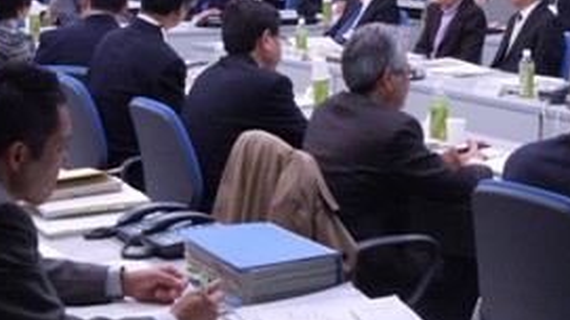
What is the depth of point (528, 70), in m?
6.151
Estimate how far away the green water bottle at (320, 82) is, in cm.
579.7
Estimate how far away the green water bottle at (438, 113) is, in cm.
497.1
